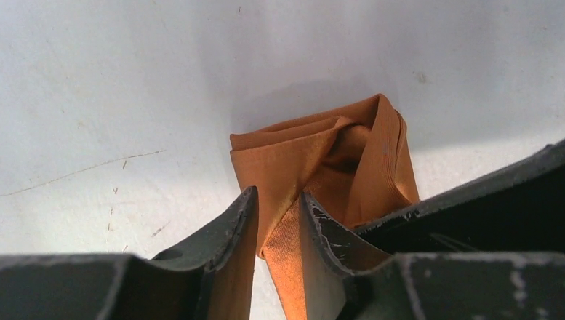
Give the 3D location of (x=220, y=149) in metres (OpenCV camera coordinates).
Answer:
(-0.036, -0.006, 0.183)

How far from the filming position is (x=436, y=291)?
3.2cm

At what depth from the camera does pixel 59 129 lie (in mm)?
197

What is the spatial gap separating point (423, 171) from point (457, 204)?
0.080 metres

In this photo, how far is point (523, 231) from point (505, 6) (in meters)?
0.121

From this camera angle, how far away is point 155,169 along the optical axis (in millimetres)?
192

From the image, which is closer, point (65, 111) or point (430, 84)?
point (430, 84)

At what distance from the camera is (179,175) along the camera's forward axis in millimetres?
190

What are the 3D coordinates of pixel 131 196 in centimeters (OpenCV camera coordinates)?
(-9.7, 2.4, 19.8)

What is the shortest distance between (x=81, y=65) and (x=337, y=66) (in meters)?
0.151

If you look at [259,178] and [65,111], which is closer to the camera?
[259,178]

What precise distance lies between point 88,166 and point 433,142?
20.8cm

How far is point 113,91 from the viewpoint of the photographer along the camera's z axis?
18.6 cm

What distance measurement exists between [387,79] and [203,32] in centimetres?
10.3

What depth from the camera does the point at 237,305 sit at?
0.272ft

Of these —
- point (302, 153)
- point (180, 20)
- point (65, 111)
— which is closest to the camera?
point (302, 153)

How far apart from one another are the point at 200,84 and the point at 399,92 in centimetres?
10.9

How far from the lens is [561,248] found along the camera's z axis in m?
0.075

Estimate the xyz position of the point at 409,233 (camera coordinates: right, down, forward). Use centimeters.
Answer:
(4.3, 2.5, 10.6)

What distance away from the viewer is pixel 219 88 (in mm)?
176

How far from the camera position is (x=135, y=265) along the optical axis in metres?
0.034

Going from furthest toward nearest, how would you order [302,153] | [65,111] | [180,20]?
[65,111]
[180,20]
[302,153]
